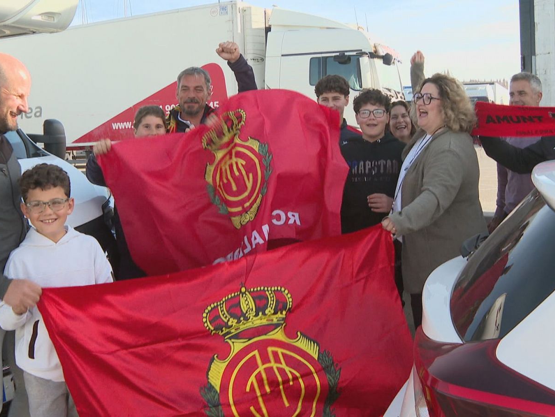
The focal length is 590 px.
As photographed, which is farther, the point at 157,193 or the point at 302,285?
the point at 157,193

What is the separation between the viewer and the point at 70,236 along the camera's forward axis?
2919 millimetres

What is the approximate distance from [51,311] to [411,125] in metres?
3.61

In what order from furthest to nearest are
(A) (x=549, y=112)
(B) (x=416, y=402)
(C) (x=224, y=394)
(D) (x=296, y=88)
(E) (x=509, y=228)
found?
1. (D) (x=296, y=88)
2. (A) (x=549, y=112)
3. (C) (x=224, y=394)
4. (E) (x=509, y=228)
5. (B) (x=416, y=402)

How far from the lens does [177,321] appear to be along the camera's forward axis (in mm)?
2772

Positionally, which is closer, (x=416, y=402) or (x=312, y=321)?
(x=416, y=402)

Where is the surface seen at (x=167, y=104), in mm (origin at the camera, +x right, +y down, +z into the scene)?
(-2781, -2622, 15110)

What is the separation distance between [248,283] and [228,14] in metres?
12.7

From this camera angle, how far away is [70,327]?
2.72m

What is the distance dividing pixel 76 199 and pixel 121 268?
541 millimetres

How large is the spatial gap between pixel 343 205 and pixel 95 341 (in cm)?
200

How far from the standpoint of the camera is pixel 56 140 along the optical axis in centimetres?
542

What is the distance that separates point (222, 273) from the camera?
9.37 feet

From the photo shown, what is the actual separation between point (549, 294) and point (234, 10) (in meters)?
14.0

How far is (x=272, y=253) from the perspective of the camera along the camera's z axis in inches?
116

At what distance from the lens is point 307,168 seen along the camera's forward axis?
3.49 meters

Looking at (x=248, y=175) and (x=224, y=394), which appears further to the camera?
(x=248, y=175)

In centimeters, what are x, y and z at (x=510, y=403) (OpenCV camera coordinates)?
(53, 44, 133)

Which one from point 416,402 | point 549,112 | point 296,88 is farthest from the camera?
point 296,88

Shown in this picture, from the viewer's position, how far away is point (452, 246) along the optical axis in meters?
3.44

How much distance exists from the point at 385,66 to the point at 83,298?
13.1 meters

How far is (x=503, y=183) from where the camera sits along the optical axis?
512cm

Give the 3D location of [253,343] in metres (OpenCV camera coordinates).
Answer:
(-0.11, 0.63, 2.77)
